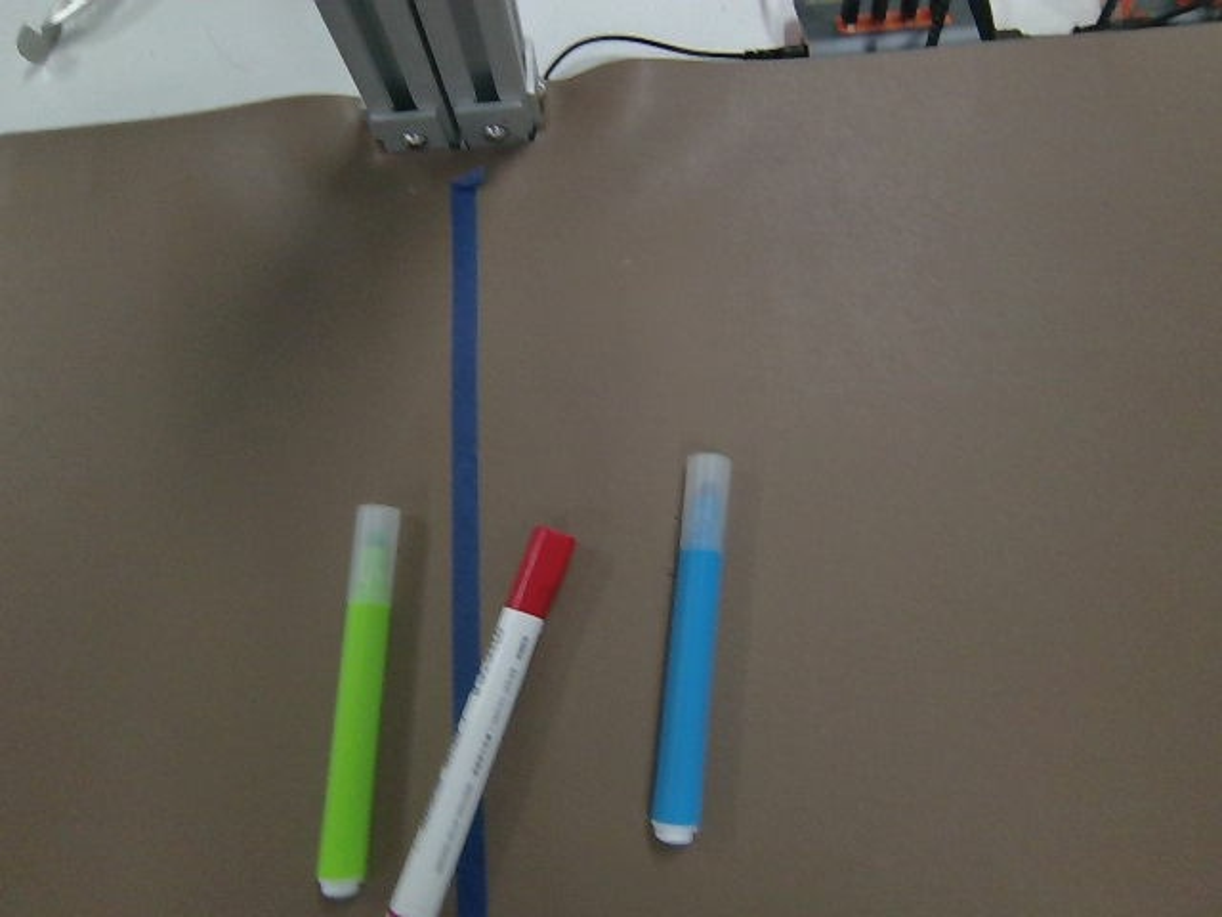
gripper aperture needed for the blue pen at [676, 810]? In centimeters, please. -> 1.6 centimeters
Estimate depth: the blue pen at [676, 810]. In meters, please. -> 0.287 meters
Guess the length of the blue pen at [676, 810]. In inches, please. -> 5.3 inches
